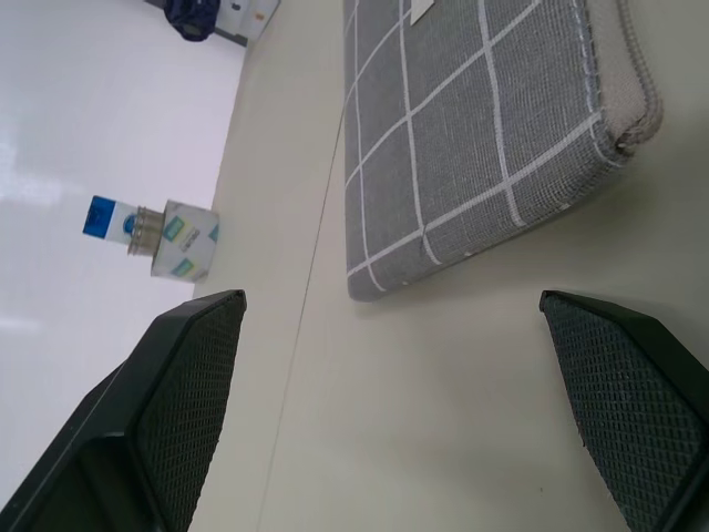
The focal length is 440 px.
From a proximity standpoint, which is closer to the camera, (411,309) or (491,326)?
(491,326)

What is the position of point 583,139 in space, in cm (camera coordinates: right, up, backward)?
(4.4, 2.5, -8.3)

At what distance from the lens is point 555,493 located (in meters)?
0.090

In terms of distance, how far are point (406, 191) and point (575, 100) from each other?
0.203ft

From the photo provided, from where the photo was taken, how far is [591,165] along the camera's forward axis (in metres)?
0.083

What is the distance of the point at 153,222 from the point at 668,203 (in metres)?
0.492

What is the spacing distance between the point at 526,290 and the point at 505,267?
0.41 inches

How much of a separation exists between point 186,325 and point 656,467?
0.076m

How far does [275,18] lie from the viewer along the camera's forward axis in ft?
1.566

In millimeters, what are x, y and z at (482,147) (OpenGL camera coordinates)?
(32, 31, -110)

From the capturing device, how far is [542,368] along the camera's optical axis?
0.329ft

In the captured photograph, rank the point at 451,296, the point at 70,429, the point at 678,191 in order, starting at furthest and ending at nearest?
the point at 451,296, the point at 678,191, the point at 70,429

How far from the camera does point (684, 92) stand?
84 millimetres

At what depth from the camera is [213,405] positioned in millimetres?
80

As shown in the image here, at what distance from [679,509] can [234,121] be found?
1.923ft

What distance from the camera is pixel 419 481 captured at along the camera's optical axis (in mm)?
128

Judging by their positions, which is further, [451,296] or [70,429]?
[451,296]

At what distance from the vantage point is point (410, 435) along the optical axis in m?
0.136

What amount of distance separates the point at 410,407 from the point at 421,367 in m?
0.013

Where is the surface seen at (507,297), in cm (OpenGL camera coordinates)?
(4.0, -0.7, -11.4)

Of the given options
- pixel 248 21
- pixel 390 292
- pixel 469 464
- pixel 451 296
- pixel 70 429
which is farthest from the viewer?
pixel 248 21

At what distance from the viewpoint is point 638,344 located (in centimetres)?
6.8

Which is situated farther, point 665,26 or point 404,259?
point 404,259
